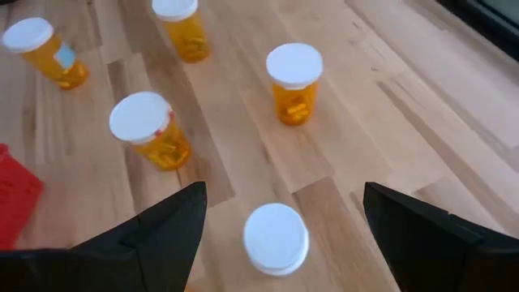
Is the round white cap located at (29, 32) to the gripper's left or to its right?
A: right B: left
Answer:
B
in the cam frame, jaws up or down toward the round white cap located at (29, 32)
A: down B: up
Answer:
B
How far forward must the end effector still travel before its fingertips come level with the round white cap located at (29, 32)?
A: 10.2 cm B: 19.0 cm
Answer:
B
